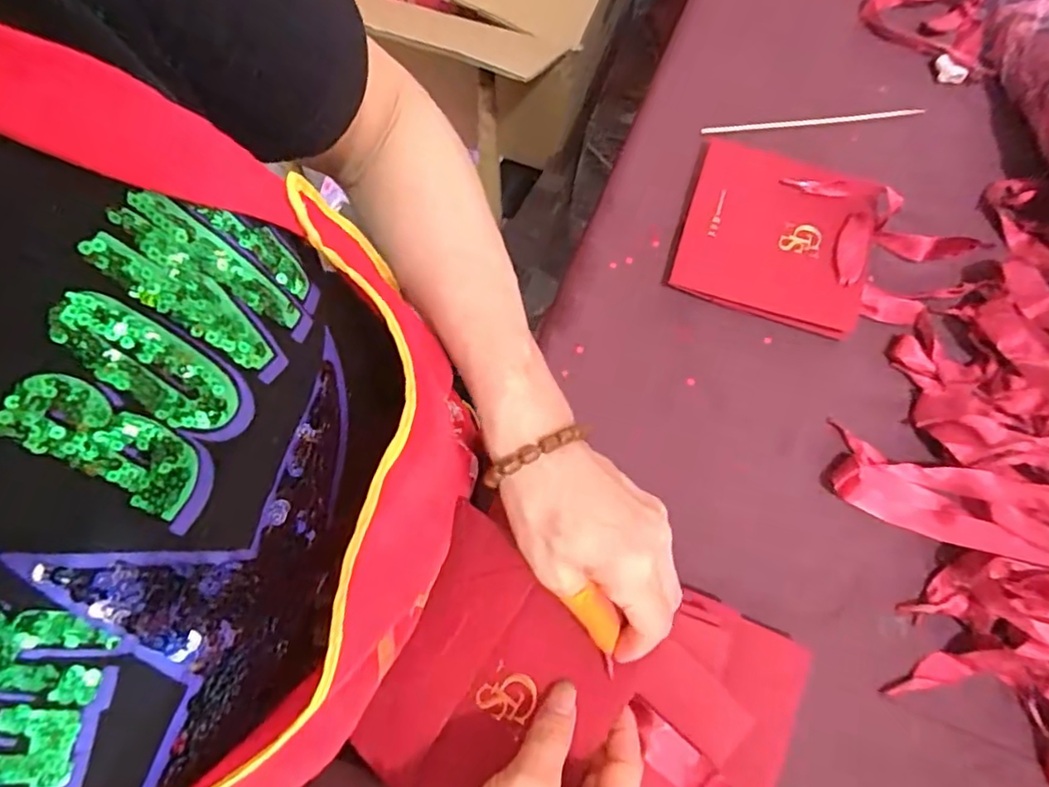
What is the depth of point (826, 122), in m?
0.53
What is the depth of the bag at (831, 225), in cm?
48.4
